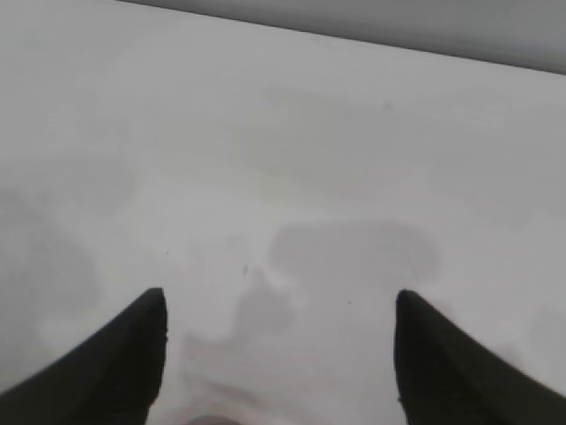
Assess if point (358, 122) is at a larger distance from the camera than point (149, 355). Write 1 for yes and 0 for no. 1
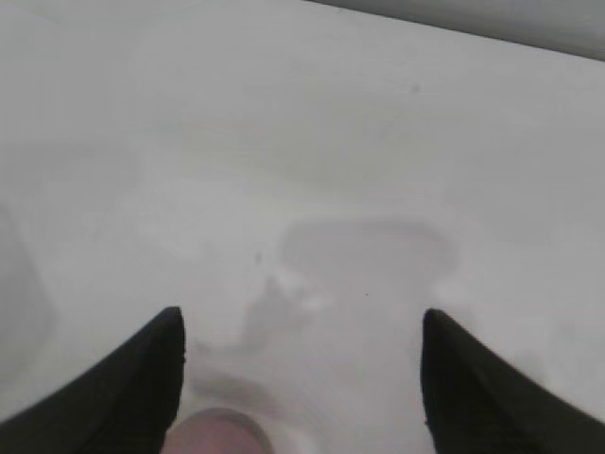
Assess if point (60, 76) is at a larger distance from the camera than the peach at pixel (218, 437). Write 1 for yes and 0 for no. 1
